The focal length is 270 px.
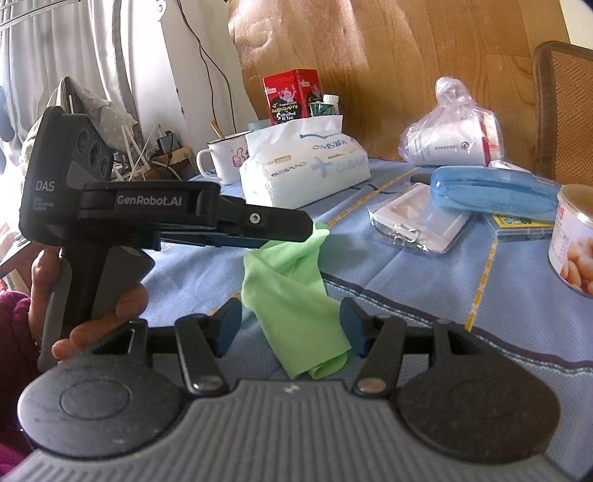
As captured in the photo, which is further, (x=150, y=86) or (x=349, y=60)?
(x=150, y=86)

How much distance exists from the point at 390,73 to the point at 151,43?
74.2cm

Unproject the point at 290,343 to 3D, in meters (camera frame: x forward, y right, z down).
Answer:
(0.144, 0.000, 0.058)

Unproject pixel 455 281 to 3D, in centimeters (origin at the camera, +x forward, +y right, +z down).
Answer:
(16.4, 11.5, 3.1)

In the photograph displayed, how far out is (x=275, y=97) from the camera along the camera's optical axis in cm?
49.4

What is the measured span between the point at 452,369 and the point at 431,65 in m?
0.520

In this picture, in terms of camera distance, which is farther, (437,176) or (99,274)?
(437,176)

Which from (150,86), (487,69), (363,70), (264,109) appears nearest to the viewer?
(487,69)

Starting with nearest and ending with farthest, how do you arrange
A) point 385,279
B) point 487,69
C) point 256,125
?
point 385,279, point 487,69, point 256,125

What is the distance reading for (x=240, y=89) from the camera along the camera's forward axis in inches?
28.16

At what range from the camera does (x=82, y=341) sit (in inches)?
5.06

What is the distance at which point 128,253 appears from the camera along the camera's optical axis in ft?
0.523

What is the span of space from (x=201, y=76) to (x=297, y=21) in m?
0.361

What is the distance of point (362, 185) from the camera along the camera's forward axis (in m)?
0.359

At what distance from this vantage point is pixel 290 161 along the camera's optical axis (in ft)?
1.090

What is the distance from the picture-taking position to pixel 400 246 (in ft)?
0.710

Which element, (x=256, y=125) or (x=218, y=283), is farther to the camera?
(x=256, y=125)

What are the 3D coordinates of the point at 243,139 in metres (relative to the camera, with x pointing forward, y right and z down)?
(0.473, -0.084, -0.176)

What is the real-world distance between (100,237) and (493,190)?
307 millimetres

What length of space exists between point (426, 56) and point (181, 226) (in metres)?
0.510

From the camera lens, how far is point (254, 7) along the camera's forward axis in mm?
511

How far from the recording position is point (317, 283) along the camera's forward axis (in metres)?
0.199

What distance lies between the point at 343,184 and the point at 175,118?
657 millimetres
